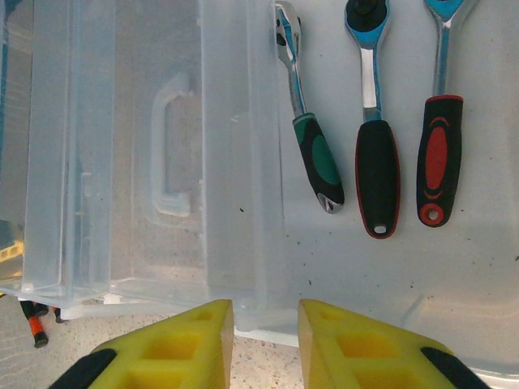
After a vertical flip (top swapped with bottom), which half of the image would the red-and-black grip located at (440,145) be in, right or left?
right
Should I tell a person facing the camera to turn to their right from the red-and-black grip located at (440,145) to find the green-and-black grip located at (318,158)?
yes
